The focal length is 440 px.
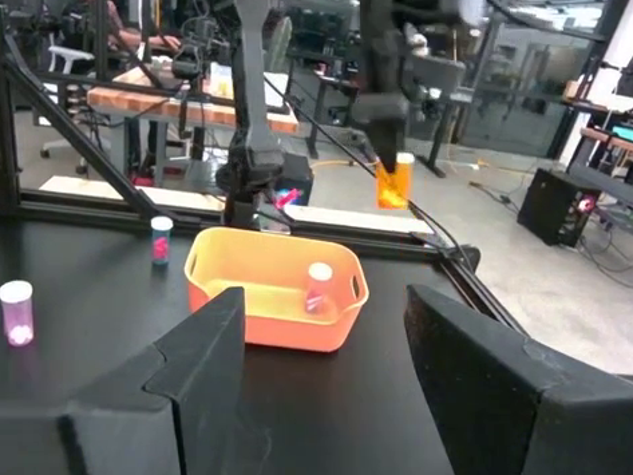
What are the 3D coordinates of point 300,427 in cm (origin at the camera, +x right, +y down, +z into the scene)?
(-1.5, 17.3, 39.6)

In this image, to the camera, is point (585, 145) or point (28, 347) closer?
point (28, 347)

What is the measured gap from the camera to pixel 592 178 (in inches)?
125.76

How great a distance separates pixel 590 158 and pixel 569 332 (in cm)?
191.6

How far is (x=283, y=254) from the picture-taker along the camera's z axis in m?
0.567

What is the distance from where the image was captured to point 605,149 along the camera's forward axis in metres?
3.362

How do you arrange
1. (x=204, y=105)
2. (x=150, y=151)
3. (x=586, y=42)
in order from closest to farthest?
1. (x=204, y=105)
2. (x=150, y=151)
3. (x=586, y=42)

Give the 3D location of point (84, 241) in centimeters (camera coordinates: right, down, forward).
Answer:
(-33.2, 0.6, 60.5)

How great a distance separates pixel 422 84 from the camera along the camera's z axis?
0.483m

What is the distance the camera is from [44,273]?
1.705 ft

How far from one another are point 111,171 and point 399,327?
1.536 ft

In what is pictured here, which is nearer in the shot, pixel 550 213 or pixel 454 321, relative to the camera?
pixel 454 321

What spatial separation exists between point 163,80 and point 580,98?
3507mm

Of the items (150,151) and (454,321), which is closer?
(454,321)

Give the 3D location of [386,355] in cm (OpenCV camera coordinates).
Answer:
(8.0, 13.7, 51.4)

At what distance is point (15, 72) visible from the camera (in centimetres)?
55.6

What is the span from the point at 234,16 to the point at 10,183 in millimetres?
408

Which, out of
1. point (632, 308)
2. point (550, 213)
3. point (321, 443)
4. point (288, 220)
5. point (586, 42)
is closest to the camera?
point (321, 443)

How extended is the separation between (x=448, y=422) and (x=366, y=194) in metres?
3.432

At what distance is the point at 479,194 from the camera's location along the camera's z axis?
408.9 centimetres

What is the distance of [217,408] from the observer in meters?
0.079

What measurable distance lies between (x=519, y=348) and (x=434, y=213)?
11.259ft

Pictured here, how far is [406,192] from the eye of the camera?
1.814ft
